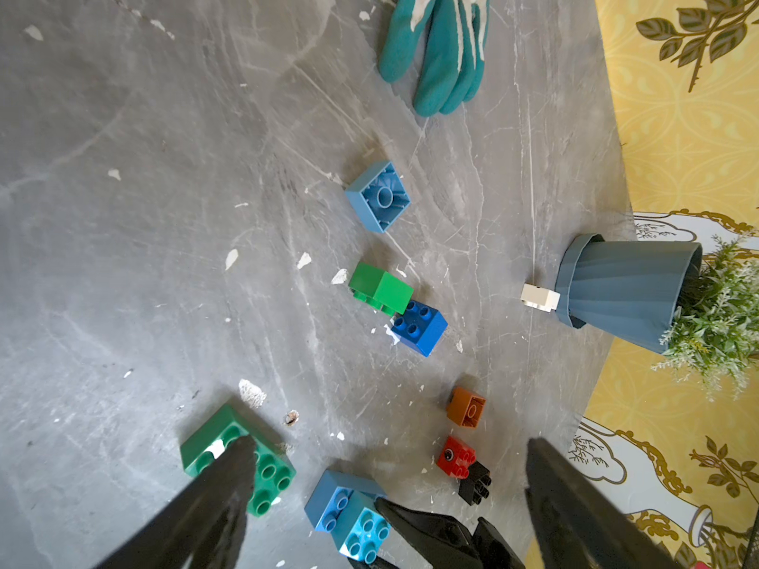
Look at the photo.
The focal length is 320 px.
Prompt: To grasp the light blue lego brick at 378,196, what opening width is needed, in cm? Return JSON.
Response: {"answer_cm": 3.6}

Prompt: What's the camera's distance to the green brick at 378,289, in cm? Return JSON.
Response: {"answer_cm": 20.8}

